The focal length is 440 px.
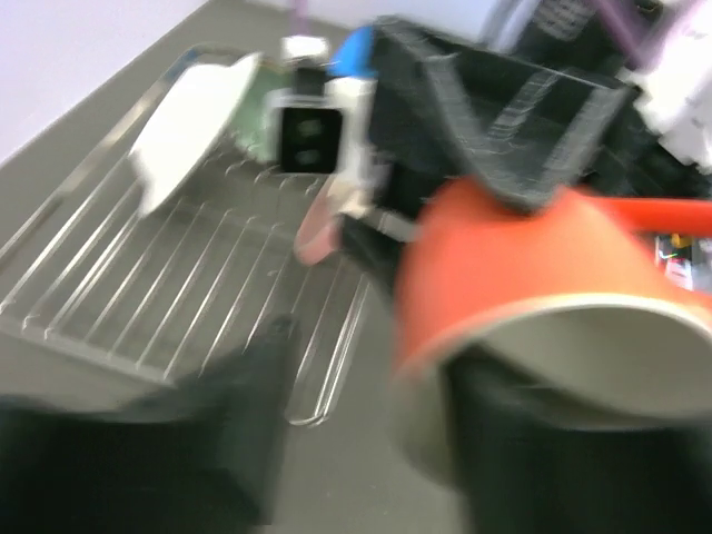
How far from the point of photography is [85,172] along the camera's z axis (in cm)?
56.3

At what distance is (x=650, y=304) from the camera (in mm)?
89

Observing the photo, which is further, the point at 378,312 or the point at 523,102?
the point at 378,312

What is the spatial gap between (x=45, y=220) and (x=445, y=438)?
58.0 cm

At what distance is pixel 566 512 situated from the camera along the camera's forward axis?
52 mm

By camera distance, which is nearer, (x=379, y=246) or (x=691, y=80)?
(x=379, y=246)

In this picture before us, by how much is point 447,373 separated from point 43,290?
1.695ft

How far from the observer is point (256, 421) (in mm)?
91

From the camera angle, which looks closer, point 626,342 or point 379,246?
point 626,342

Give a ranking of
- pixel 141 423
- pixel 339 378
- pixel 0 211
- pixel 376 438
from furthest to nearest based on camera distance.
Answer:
pixel 0 211, pixel 339 378, pixel 376 438, pixel 141 423

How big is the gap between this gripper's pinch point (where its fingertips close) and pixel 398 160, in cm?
9.9

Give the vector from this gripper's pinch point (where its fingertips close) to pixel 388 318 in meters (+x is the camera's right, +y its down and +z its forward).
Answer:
(0.029, 0.037, 0.331)

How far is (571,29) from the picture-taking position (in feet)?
0.689

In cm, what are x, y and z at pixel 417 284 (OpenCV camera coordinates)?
(1.5, 0.4, 11.8)

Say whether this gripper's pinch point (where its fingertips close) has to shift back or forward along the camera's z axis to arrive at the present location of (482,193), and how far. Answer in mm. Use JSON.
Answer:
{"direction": "back", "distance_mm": 22}

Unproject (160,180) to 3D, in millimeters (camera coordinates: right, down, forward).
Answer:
(-196, -85, 421)

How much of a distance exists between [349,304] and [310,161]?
253mm

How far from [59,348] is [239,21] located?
63.5 cm

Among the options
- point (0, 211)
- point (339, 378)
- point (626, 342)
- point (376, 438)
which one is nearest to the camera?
point (626, 342)

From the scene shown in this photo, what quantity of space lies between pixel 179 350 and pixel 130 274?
11.6 centimetres

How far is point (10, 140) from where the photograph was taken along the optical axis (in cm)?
56.8

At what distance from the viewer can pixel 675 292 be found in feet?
0.312

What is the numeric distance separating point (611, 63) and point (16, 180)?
0.659m

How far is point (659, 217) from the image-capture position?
0.137 m

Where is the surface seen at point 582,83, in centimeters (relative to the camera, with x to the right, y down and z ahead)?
(7.9, -6.6, 15.4)

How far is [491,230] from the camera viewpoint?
112 millimetres

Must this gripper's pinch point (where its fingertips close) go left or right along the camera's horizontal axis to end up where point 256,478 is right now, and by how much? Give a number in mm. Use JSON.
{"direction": "left", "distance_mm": 23}
